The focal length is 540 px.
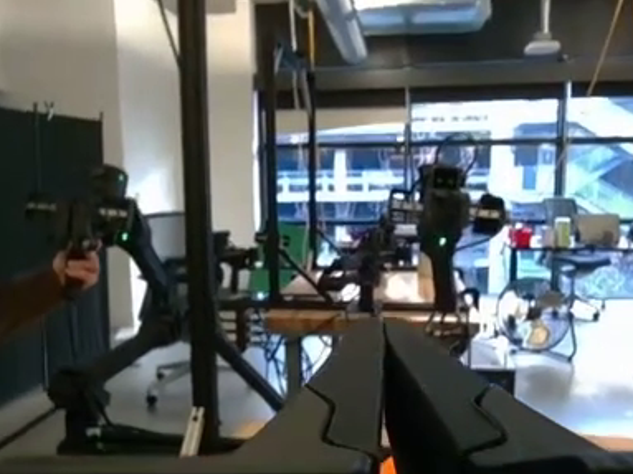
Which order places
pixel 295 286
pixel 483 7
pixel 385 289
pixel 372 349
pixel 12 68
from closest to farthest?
1. pixel 372 349
2. pixel 385 289
3. pixel 295 286
4. pixel 12 68
5. pixel 483 7

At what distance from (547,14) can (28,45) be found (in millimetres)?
4109

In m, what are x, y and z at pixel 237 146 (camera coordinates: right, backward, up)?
(-0.640, -4.474, 0.738)

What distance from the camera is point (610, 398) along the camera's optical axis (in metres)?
3.248

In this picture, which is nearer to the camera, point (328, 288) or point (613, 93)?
point (328, 288)

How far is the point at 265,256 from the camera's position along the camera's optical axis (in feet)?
7.310

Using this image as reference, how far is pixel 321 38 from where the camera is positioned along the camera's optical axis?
497.2 cm

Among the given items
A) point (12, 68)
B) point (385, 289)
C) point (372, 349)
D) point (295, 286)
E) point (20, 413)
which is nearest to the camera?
point (372, 349)

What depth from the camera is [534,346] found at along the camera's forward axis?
13.806 ft

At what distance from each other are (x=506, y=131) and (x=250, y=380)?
4.482 meters

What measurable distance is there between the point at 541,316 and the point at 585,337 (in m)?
0.581

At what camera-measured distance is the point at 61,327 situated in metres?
3.575

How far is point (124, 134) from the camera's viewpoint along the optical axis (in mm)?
3903

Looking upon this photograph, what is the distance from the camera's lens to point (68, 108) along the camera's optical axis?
3914 millimetres

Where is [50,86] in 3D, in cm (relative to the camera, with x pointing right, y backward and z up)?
(-187.4, -392.5, 105.9)

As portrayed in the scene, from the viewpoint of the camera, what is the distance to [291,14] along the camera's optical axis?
186.48 inches

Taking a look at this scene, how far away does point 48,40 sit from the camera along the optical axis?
3.909 meters

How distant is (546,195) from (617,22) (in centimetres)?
160.2

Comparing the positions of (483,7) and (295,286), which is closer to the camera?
(295,286)

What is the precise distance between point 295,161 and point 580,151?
2.551m

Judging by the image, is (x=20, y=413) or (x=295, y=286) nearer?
(x=295, y=286)

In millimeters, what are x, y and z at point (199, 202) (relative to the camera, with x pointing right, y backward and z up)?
(-186, -874, 55)

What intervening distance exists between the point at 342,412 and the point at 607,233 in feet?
16.515
